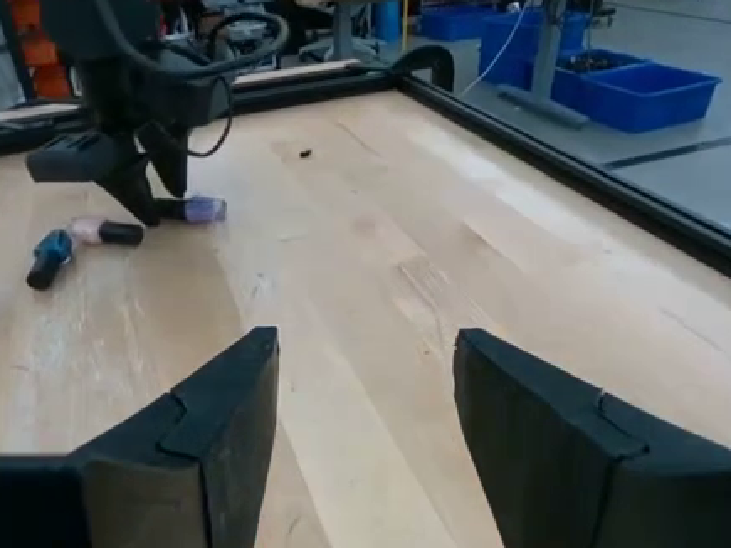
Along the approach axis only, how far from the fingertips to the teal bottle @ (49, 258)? Something like 26.7 cm.
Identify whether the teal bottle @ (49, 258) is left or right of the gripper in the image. Pretty sure it's left.
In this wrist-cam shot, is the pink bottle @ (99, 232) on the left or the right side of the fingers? Left, no doubt.
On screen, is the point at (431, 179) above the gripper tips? Yes.
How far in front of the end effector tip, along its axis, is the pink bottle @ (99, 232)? Roughly 30.3 cm.
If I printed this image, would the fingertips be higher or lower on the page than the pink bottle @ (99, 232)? In the image, the fingertips appear lower than the pink bottle @ (99, 232).
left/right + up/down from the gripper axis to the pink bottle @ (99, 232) The alignment correction needed for the pink bottle @ (99, 232) in the gripper's own frame is 17.4 cm to the left and 7.7 cm down.
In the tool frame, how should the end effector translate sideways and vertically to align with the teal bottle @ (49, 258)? You'd move 19.8 cm to the left and 8.4 cm down.
